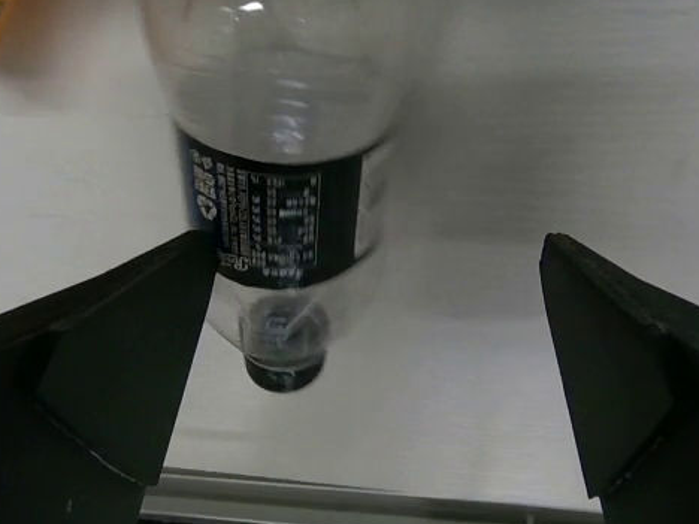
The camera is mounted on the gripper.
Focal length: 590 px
Is the dark-label bottle at x=286, y=173 right of the gripper or left of it?
A: right B: left
B

